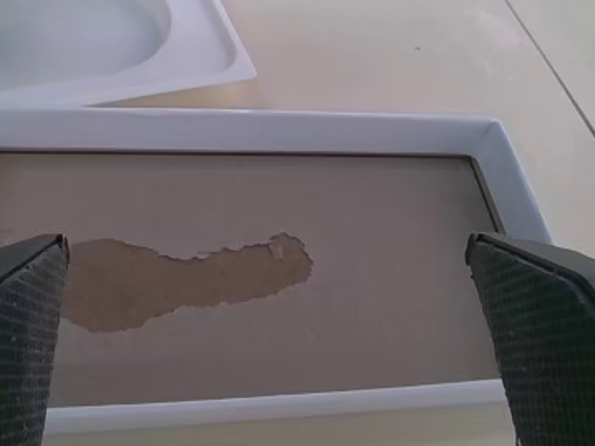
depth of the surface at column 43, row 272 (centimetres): 8.5
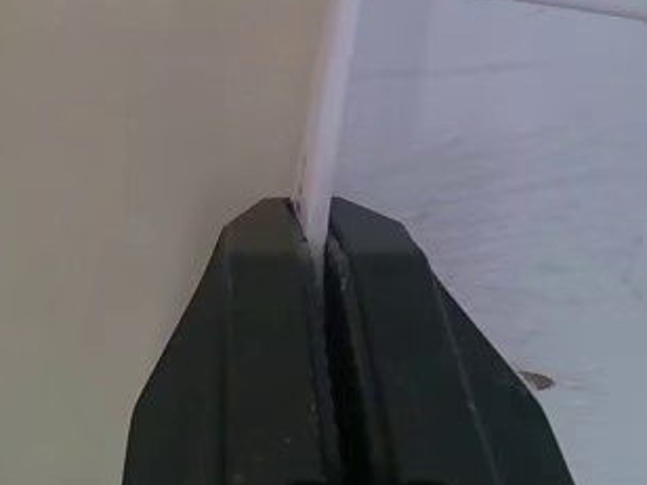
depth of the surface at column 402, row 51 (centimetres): 10.6
